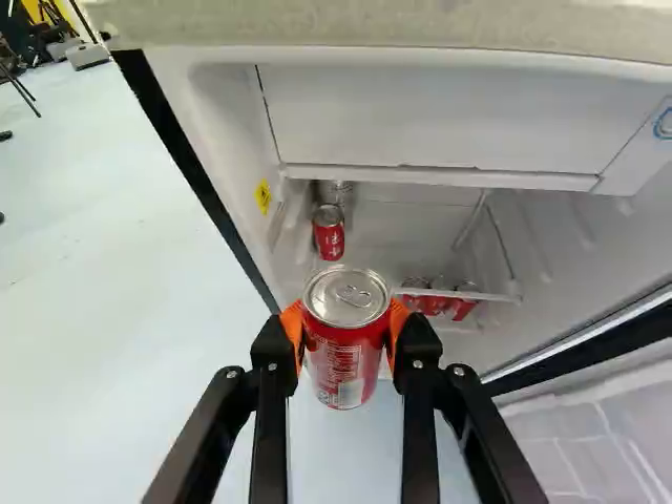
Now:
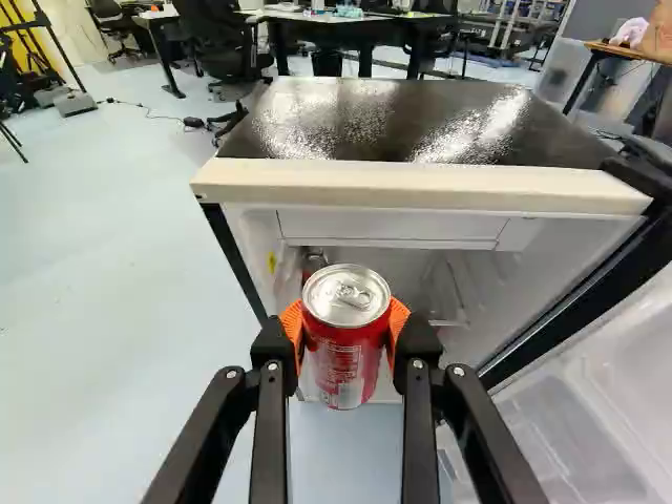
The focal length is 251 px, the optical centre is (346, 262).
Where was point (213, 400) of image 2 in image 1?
on the gripper
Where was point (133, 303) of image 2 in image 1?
[140, 262]
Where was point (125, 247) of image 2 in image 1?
[133, 203]
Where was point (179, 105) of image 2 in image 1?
hidden
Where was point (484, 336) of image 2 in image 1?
[544, 316]
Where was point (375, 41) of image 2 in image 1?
out of view
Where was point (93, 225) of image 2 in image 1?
[102, 180]
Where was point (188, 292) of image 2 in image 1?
[195, 252]
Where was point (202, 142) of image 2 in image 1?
hidden
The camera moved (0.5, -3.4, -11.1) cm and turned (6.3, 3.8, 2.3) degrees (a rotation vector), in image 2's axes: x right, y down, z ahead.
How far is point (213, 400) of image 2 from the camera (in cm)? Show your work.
Match in image 1: it moves with the camera, so can't triangulate
Depth by eye ≈ 10.8 cm
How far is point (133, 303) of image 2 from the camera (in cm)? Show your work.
Match in image 1: (140, 262)
Lens distortion: small
Without the rotation = (140, 262) rotated by (-6.3, -3.8, -2.3) degrees = (109, 300)
Parallax in x = 109 − 133 = -24 px
Pixels from centre = 109 − 346 = -237 px
Depth = (focal length × move right − pixels from centre × move ahead) / parallax = (251 × 0.5 − (-237) × (-11.1)) / (-24) = (125.5 − 2630.7) / (-24) = -2505.2 / (-24) = 104.4 cm
